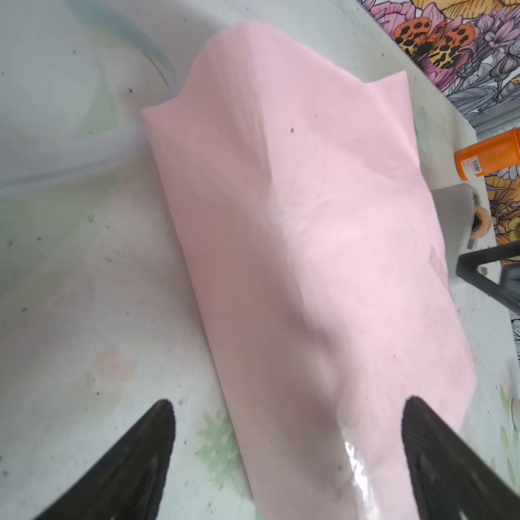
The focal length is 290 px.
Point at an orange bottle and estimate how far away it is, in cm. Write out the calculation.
Position in the image: (505, 150)
Edge pixels: (492, 137), (503, 168)
Span in the image = sqrt((503 - 492)**2 + (168 - 137)**2) = 33 px
Real span ~ 5.0 cm
Distance from the camera = focal length * real span / span in the image = 290 * 5.0 / 33 = 43.9 cm
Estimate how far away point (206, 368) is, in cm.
15.2
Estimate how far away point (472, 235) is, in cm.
36.7
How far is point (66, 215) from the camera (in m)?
0.124
